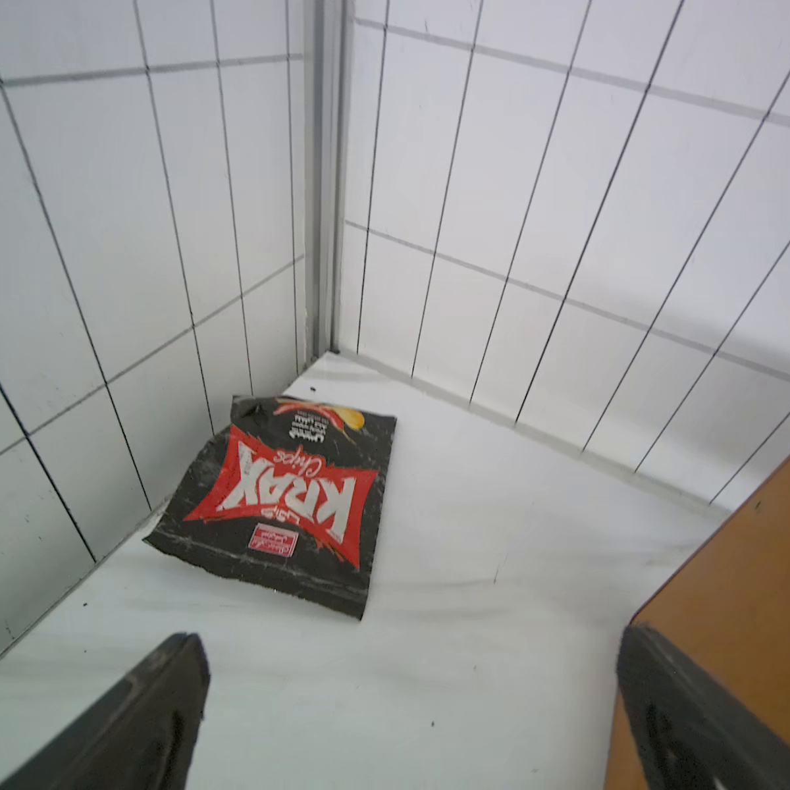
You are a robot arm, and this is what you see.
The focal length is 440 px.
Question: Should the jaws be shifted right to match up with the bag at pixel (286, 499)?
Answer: no

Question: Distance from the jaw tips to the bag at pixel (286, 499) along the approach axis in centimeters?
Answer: Estimated 20.9 centimeters.

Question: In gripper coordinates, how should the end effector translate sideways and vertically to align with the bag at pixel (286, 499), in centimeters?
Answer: Move 8.4 centimeters left and 13.3 centimeters down.

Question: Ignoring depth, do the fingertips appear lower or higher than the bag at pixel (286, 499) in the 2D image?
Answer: The fingertips are lower in the 2D image.

